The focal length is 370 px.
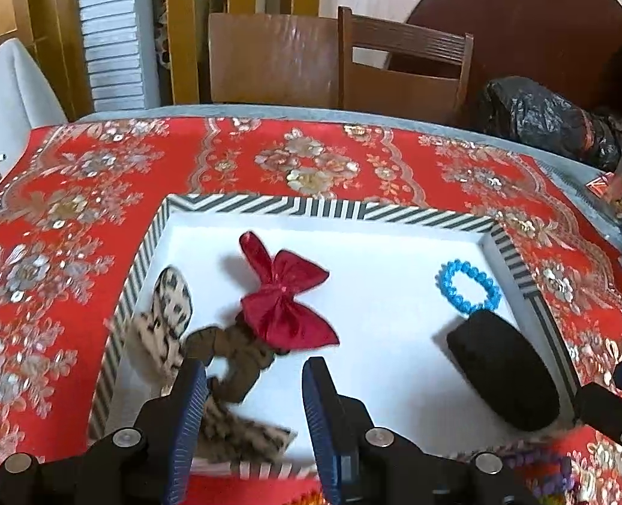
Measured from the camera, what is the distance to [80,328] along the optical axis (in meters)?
0.24

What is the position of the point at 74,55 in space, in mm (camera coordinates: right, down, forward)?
(-694, -627, 841)

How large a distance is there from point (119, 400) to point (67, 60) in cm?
112.6

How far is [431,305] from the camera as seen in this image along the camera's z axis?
0.30 metres

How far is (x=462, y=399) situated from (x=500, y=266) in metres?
0.16

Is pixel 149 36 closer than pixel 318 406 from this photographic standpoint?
No

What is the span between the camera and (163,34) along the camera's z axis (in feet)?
3.26

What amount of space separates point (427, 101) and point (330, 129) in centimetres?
55.0

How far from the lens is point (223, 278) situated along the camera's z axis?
0.965ft

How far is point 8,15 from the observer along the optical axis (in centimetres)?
62.5

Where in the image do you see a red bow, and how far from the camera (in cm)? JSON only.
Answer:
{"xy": [285, 298], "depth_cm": 24.8}

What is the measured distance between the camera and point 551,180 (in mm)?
569

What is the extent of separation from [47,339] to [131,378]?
0.09 meters

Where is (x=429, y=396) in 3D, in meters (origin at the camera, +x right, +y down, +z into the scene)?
(0.086, 0.099, 0.237)

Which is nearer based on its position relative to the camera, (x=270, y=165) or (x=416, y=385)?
(x=416, y=385)

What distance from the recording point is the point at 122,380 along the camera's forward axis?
0.657ft

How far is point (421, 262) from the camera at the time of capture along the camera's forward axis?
0.34m

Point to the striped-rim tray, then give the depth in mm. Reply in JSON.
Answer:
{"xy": [315, 207], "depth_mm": 335}

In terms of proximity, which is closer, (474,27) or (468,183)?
(468,183)
